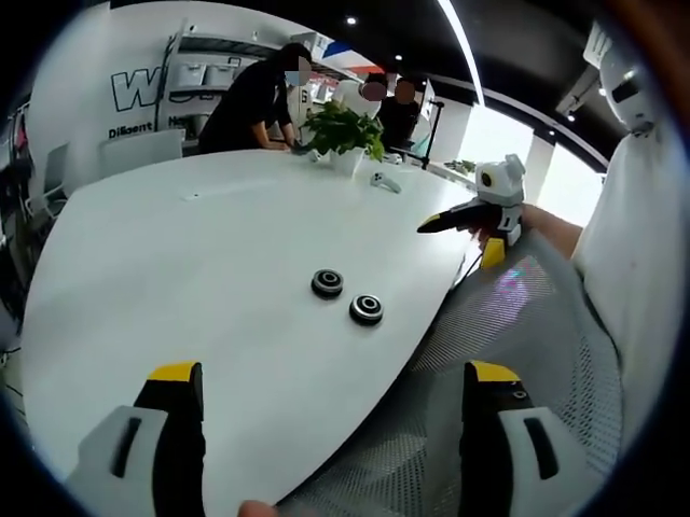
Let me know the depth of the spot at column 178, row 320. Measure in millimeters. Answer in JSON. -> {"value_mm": 209}
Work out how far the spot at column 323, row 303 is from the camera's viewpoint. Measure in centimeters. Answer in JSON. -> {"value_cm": 29.1}
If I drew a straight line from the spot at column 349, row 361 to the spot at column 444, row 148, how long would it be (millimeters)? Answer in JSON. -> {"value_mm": 5786}
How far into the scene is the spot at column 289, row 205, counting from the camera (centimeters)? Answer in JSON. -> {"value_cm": 52.9}
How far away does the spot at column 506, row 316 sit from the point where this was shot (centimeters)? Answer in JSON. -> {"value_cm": 22.1}
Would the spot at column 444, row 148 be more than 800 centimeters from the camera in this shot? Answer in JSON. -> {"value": false}
